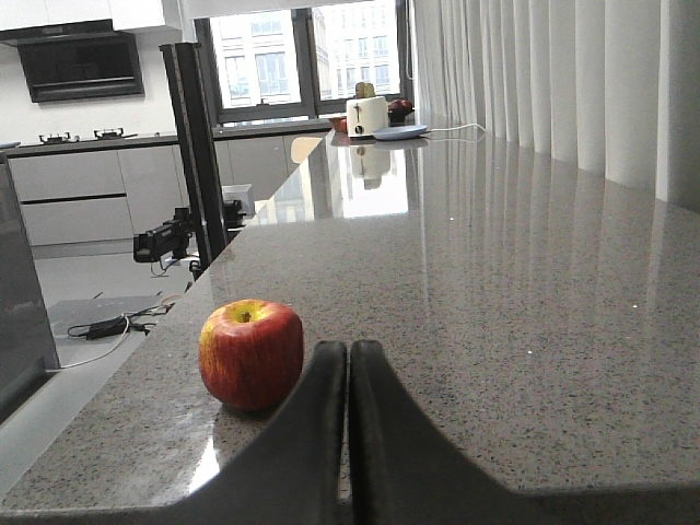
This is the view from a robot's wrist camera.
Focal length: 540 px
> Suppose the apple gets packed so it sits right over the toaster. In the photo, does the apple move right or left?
right
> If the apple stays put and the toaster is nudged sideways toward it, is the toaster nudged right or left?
left
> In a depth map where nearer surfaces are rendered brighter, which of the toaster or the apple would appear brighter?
the apple
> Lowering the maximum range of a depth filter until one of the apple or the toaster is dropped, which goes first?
the toaster
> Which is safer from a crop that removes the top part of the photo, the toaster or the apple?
the apple
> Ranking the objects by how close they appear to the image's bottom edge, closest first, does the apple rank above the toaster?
yes
